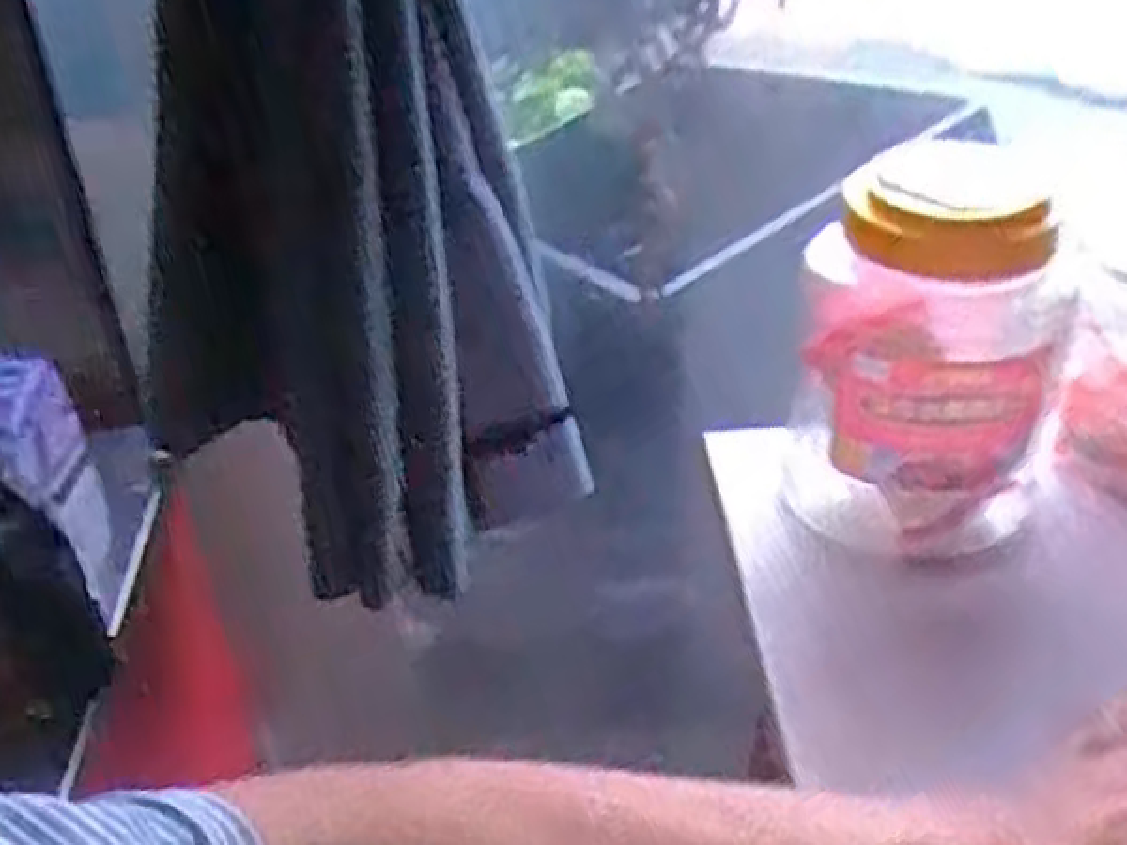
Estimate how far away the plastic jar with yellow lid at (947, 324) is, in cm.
51.9
